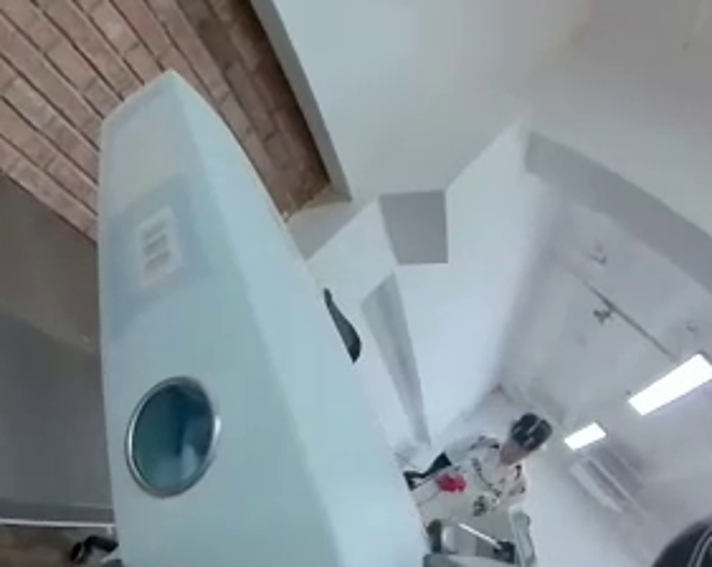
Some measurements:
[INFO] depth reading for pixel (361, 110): 45.3 inches
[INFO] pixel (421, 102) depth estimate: 51.7 inches
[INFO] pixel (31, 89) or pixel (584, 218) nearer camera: pixel (31, 89)
